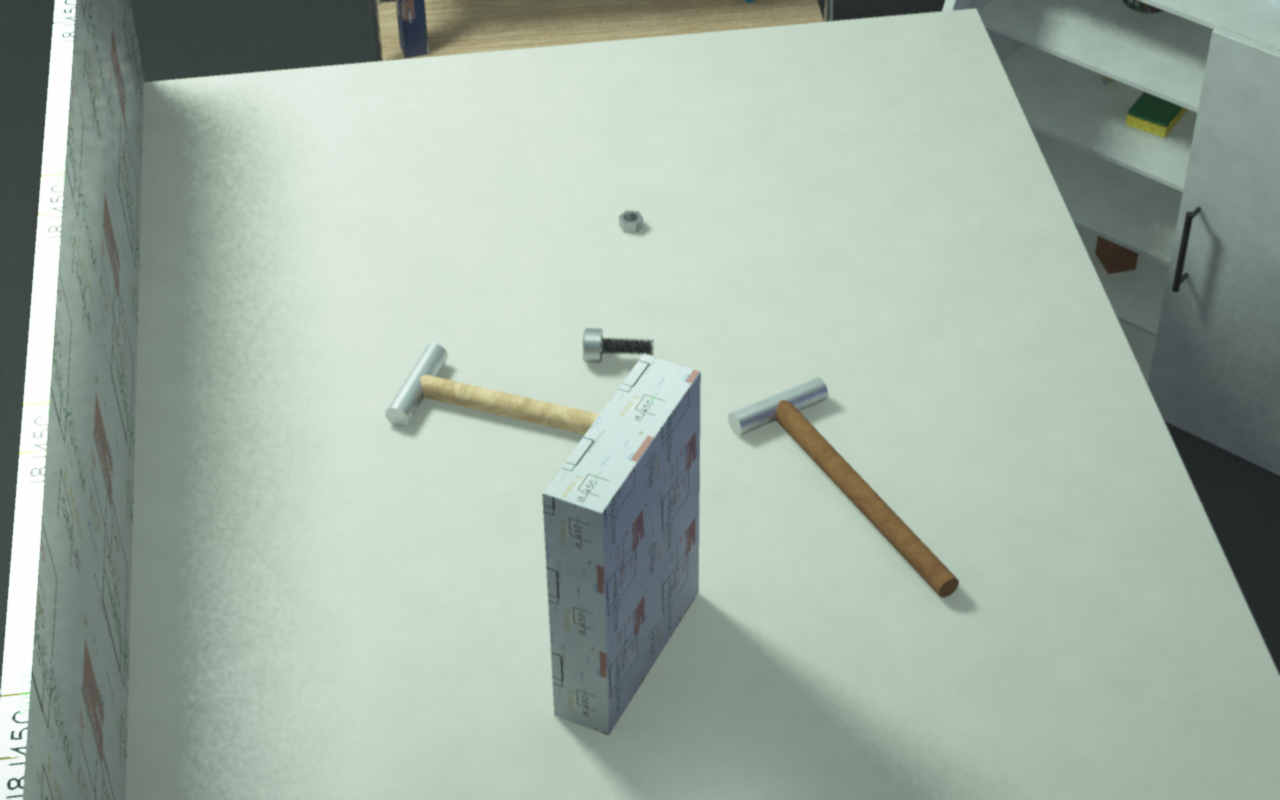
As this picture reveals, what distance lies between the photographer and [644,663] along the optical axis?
7.238ft

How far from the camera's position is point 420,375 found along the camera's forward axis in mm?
2507

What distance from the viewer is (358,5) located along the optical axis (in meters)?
4.54

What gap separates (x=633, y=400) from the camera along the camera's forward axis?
6.815 ft

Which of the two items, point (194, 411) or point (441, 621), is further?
point (194, 411)

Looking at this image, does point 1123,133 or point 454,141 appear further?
point 1123,133

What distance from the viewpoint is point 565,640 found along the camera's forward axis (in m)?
2.11

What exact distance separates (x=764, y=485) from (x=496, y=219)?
540 mm

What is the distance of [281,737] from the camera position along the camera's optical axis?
2.17m

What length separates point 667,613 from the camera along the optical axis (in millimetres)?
2227

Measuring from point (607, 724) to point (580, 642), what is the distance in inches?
4.12

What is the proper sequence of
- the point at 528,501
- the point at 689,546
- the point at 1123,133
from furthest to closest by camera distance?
the point at 1123,133 → the point at 528,501 → the point at 689,546

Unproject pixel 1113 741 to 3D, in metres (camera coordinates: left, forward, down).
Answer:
(-0.438, 2.160, 0.316)

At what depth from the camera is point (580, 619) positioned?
2078 mm

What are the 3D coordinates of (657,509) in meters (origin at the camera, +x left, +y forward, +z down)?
(-0.016, 2.107, 0.099)

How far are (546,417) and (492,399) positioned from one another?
0.207 ft

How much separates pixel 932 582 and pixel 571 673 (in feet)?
1.27
